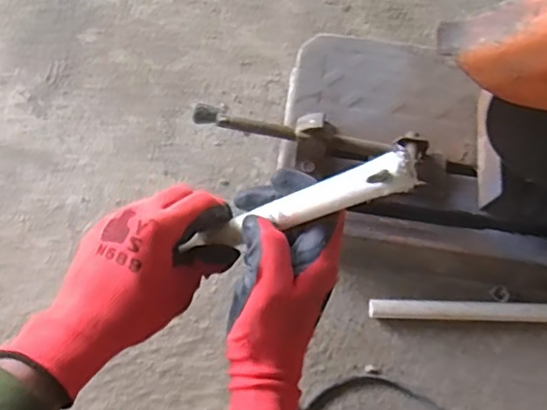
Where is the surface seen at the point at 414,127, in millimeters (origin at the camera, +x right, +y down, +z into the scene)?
(167, -92, 685)

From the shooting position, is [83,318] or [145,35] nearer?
[83,318]

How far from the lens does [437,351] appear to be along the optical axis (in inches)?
26.69

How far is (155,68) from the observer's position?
80.2cm

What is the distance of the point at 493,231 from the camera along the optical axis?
25.55 inches

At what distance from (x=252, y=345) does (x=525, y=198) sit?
1.386 ft

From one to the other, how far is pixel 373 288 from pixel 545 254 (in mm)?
193

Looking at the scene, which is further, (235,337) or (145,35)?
(145,35)

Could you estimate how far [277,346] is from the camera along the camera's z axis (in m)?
0.37

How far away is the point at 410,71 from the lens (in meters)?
0.71

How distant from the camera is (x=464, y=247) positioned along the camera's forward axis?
2.100 feet

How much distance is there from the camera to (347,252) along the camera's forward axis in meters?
0.69

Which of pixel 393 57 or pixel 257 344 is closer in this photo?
pixel 257 344

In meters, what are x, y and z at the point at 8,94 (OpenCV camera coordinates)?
(-0.360, -0.150, 0.790)

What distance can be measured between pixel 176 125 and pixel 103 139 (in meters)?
0.10

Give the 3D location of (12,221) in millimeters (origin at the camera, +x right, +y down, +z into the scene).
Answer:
(-325, 20, 725)

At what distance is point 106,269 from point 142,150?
40.1cm

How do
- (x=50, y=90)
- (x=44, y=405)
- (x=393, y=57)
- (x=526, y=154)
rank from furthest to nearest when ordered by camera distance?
(x=50, y=90)
(x=393, y=57)
(x=526, y=154)
(x=44, y=405)

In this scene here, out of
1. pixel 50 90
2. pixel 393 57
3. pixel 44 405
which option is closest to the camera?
pixel 44 405

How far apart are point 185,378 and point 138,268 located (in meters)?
0.32

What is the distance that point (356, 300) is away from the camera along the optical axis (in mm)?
691

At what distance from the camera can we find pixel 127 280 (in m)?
0.38

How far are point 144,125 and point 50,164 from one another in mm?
131
